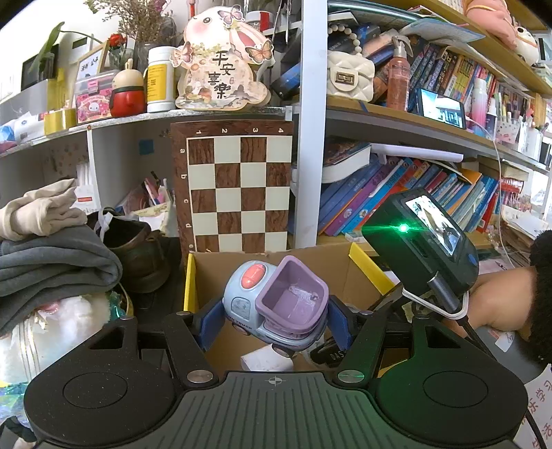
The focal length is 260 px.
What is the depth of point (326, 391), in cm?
5.4
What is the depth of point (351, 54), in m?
0.368
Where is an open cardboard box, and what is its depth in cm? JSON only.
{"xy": [207, 276], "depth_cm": 34.1}
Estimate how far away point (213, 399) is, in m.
0.051
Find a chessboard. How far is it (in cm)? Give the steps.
Pixel: (238, 187)
Endpoints: (174, 186), (288, 186)
Apparent size = 288 - 174 = 114 px
Physical size ≈ 14.3 cm
Depth = focal length × physical size / apparent size = 260 × 14.3 / 114 = 32.6 cm
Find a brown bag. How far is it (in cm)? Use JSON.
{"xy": [138, 249], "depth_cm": 31.5}
